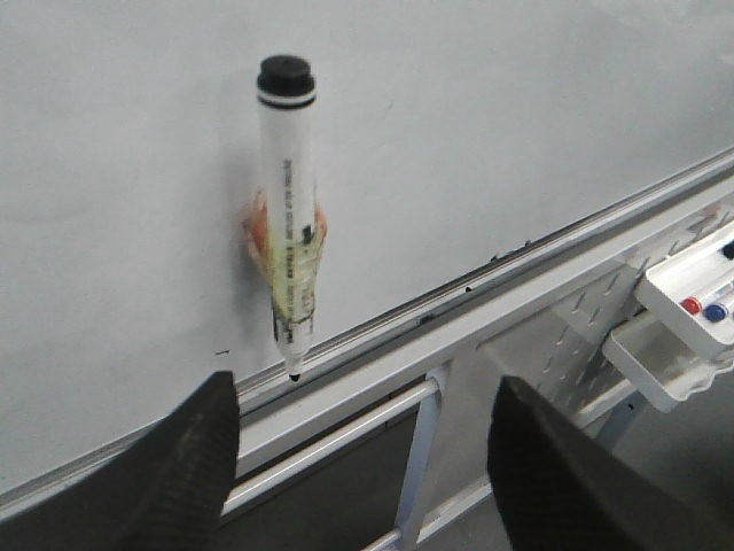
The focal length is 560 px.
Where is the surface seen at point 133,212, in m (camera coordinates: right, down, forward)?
(-0.069, -0.012, 0.167)

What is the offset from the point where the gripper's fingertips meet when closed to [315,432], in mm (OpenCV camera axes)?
(-28, 64, 192)

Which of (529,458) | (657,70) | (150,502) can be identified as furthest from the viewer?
(657,70)

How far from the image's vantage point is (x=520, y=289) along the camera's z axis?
1.216 ft

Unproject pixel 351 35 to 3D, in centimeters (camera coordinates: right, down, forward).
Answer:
(-0.5, -6.6, 17.2)

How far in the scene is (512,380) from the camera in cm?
11.0

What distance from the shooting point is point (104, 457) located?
225 mm

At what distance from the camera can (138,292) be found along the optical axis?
0.186 m

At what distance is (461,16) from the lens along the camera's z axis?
192mm

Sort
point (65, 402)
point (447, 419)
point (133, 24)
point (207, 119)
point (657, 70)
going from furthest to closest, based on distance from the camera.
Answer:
point (447, 419), point (657, 70), point (65, 402), point (207, 119), point (133, 24)

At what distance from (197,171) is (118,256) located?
36 mm

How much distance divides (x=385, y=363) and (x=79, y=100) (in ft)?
0.740

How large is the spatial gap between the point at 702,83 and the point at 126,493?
360mm

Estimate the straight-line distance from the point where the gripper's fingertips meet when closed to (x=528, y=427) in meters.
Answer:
0.034

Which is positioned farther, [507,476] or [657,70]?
[657,70]

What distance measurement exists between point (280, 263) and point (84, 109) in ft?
0.233

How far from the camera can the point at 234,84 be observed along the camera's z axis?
161 mm

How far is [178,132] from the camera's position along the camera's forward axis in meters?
0.160

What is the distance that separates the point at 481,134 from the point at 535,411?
16.1cm

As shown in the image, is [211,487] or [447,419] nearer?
[211,487]

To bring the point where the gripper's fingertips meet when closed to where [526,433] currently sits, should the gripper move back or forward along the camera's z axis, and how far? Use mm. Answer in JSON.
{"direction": "back", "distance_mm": 20}

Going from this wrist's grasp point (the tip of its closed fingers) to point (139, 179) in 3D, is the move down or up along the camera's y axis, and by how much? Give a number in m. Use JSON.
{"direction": "up", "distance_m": 0.054}

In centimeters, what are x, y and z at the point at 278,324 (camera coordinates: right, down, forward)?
(-3.2, 2.6, 20.5)

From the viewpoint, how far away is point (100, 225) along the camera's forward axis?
0.537 ft

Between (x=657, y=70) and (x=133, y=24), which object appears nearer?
(x=133, y=24)

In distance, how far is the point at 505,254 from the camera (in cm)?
31.7

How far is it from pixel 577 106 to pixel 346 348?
0.158 metres
